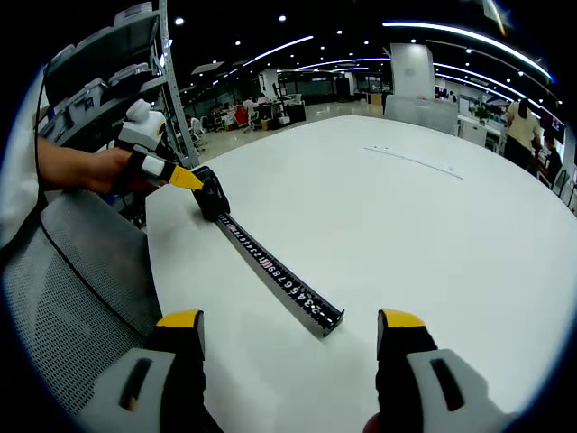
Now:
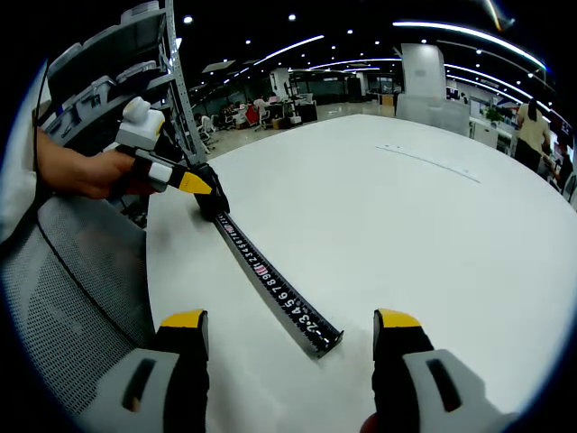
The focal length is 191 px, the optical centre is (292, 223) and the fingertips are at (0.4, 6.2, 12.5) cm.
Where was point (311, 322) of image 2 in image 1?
[315, 305]
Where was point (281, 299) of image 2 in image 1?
[287, 288]
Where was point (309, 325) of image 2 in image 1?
[314, 308]
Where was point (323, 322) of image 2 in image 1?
[326, 304]
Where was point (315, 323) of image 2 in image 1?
[318, 306]
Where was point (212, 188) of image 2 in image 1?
[213, 189]
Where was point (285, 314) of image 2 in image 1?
[291, 299]
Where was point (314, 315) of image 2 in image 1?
[317, 299]
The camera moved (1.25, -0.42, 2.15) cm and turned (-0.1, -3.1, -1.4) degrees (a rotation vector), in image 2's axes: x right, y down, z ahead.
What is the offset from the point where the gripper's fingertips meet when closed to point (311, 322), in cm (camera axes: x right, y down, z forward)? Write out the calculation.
Same point in image 1: (315, 305)
Lens distortion: too large to triangulate
Estimated depth ≈ 13.4 cm
Right of the camera ≈ 1.5 cm
Down from the camera ≈ 7.7 cm
From the fingertips = (right, down, depth) − fingertips = (1.5, 7.7, 13.4) − (0.4, 6.2, 12.5) = (1.1, 1.5, 0.9) cm
Between the fingers? maybe
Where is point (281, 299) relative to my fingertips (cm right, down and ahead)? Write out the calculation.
Same point in image 1: (287, 288)
Lens distortion: small
With the camera's turn undone = (287, 288) rotated by (0.1, 3.1, 1.4) degrees = (296, 288)
Disparity in x = 296 − 281 = 15 px
Pixels from centre = 296 − 292 = 4 px
Depth = (focal length × move right − pixels from centre × move ahead) / disparity = (191 × 1.25 − 4 × 2.15) / 15 = (238.75 − 8.6) / 15 = 230.15 / 15 = 15.3 cm
Right of the camera ≈ -0.9 cm
Down from the camera ≈ 6.5 cm
From the fingertips = (right, down, depth) − fingertips = (-0.9, 6.5, 15.3) − (0.4, 6.2, 12.5) = (-1.3, 0.3, 2.8) cm
Between the fingers? no
